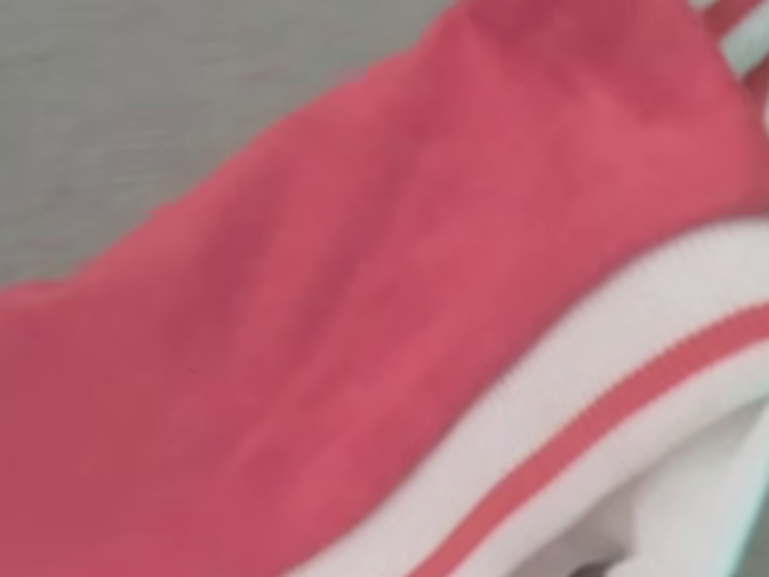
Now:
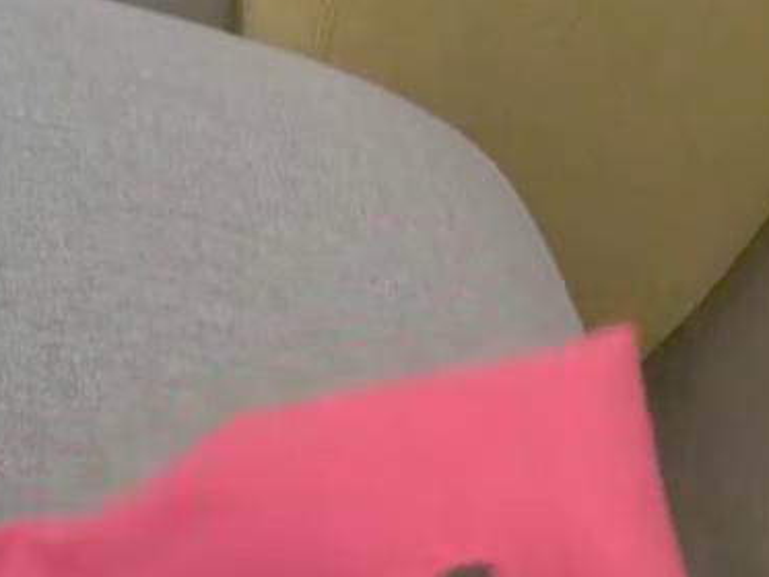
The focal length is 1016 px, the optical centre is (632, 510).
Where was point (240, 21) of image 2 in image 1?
out of view
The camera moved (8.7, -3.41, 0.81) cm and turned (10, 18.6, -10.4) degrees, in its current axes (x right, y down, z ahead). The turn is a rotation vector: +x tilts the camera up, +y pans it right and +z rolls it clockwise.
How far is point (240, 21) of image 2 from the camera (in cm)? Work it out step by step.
Match in image 1: out of view, so can't triangulate
Depth by eye ≈ 49.5 cm
